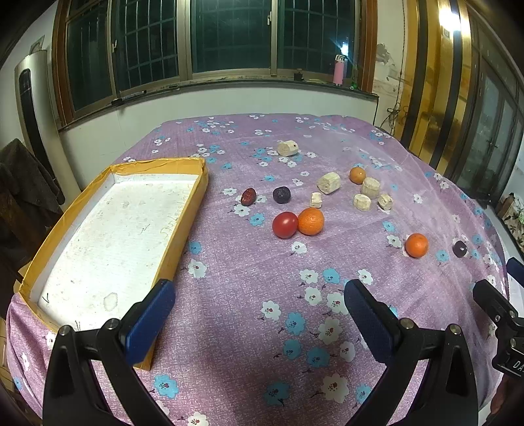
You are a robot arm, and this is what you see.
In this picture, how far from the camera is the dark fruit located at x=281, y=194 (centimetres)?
Approximately 28 centimetres.
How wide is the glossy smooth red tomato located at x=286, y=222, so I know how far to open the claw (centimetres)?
Probably around 3 centimetres.
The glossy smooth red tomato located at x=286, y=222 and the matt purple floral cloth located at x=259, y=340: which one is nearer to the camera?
The matt purple floral cloth, I think.
